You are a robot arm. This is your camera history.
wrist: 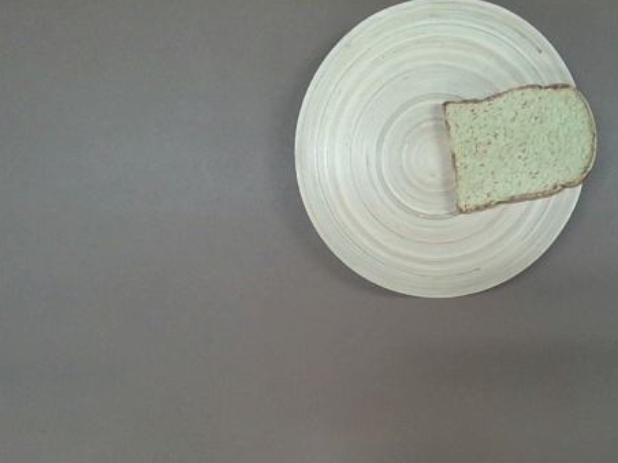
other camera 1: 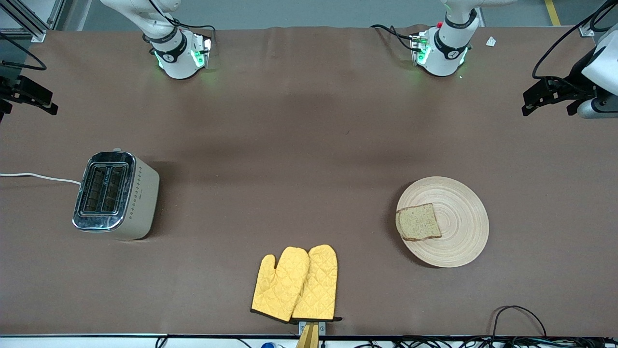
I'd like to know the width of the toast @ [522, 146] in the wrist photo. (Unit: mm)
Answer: 143
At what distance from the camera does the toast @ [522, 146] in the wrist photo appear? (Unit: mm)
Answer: 541
